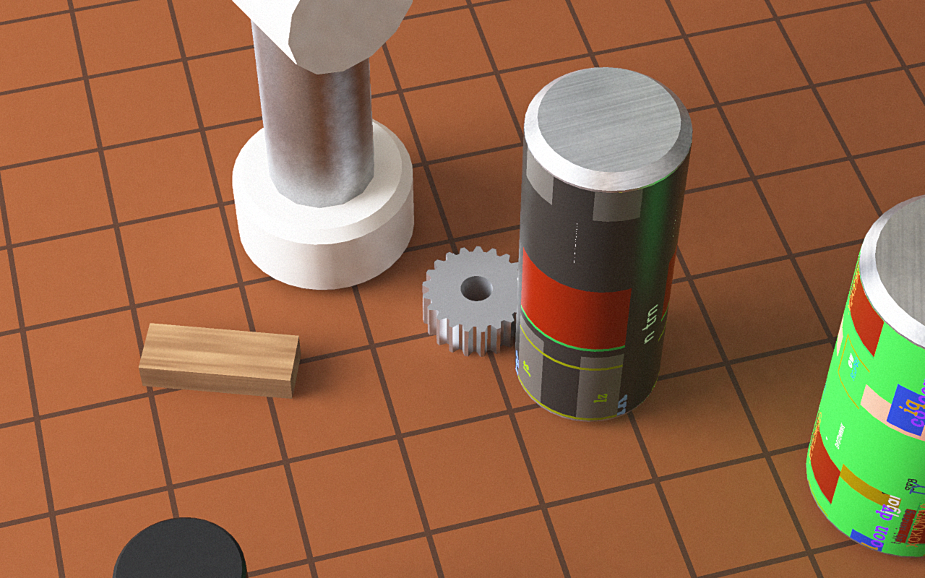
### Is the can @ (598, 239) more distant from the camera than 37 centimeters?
yes

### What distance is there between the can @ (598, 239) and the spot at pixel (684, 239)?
roughly 14.5 centimeters

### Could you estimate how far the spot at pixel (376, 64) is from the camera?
roughly 80.0 centimeters

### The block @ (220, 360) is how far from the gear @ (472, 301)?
roughly 9.4 centimeters

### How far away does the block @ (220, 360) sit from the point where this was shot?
roughly 69.1 centimeters

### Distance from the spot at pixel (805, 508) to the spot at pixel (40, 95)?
roughly 35.5 centimeters

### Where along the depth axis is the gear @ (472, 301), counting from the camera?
roughly 70.3 centimeters

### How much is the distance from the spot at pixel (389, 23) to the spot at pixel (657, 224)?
roughly 11.5 centimeters

